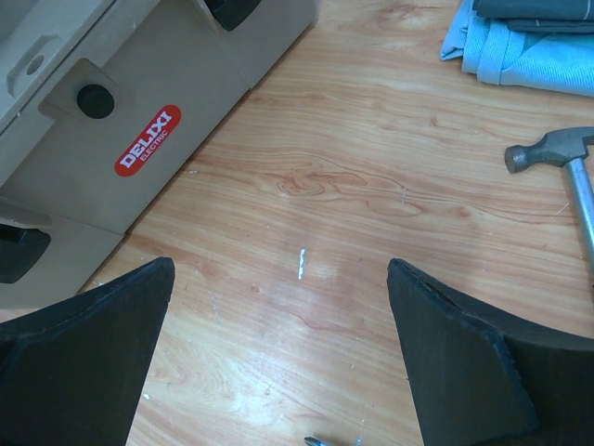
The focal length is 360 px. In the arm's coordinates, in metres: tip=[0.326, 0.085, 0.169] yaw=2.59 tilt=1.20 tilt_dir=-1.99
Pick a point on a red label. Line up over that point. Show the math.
Red label: pixel (168, 118)
Going straight down, the gripper lands at: (346, 302)
Gap right in the picture ≈ -0.139 m
Gap up in the picture ≈ 0.156 m
Picture right, in the arm's axes = (cos(yaw), sin(yaw)) = (cos(2.59), sin(2.59)) = (-0.852, 0.524)
Picture up, in the arm's axes = (-sin(yaw), cos(yaw)) = (-0.524, -0.852)
Move = gap right × picture right + gap up × picture up = -0.139 × (-0.852, 0.524) + 0.156 × (-0.524, -0.852) = (0.037, -0.206) m
Goal = tip + move = (0.326, 0.085) + (0.037, -0.206) = (0.363, -0.121) m
Length of the move = √(0.037² + (-0.206)²) = 0.209 m
Already lined up (within 0.02 m)? 0.209 ≥ 0.02, so no
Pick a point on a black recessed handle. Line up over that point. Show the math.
Black recessed handle: pixel (23, 246)
Going straight down, the gripper lands at: (346, 302)
Gap right in the picture ≈ -0.216 m
Gap up in the picture ≈ 0.035 m
Picture right, in the arm's axes = (cos(yaw), sin(yaw)) = (cos(2.59), sin(2.59)) = (-0.852, 0.524)
Picture up, in the arm's axes = (-sin(yaw), cos(yaw)) = (-0.524, -0.852)
Move = gap right × picture right + gap up × picture up = -0.216 × (-0.852, 0.524) + 0.035 × (-0.524, -0.852) = (0.166, -0.143) m
Goal = tip + move = (0.326, 0.085) + (0.166, -0.143) = (0.492, -0.058) m
Length of the move = √(0.166² + (-0.143)²) = 0.219 m
Already lined up (within 0.02 m)? 0.219 ≥ 0.02, so no
